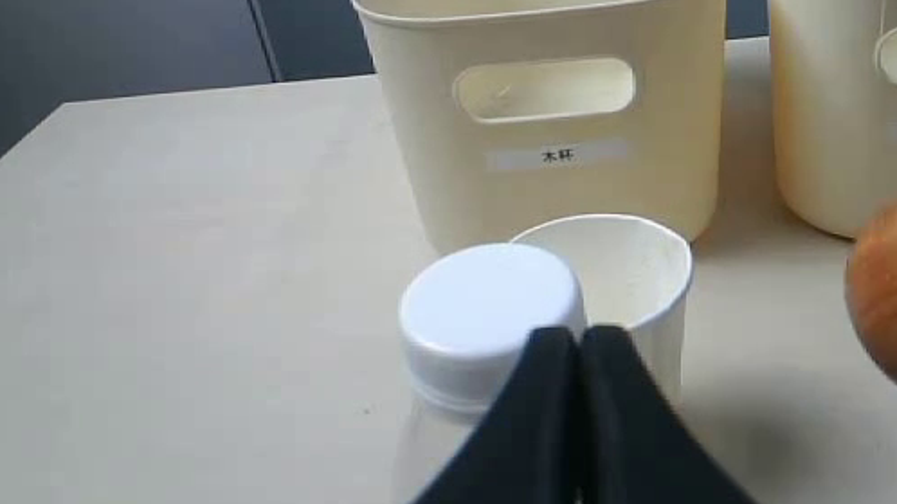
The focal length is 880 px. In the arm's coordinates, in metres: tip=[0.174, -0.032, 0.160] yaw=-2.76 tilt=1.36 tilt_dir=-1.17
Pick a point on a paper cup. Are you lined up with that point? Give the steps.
Paper cup: at (615, 288)
Where the gripper would land if lowered straight down: below the picture
Error right in the picture ≈ 0.007 m
Error up in the picture ≈ 0.180 m
Picture right, in the arm's axes = (cos(yaw), sin(yaw)) = (cos(-2.76), sin(-2.76)) = (-0.928, -0.372)
Picture up, in the arm's axes = (-sin(yaw), cos(yaw)) = (0.372, -0.928)
Move = error right * picture right + error up * picture up = 0.007 * (-0.928, -0.372) + 0.180 * (0.372, -0.928) = (0.060, -0.170) m
Goal = tip + move = (0.174, -0.032) + (0.060, -0.170) = (0.234, -0.202) m
Length of the move = sqrt(0.060^2 + (-0.170)^2) = 0.180 m
Lined up (within 0.02 m)? 0.180 >= 0.02, so no
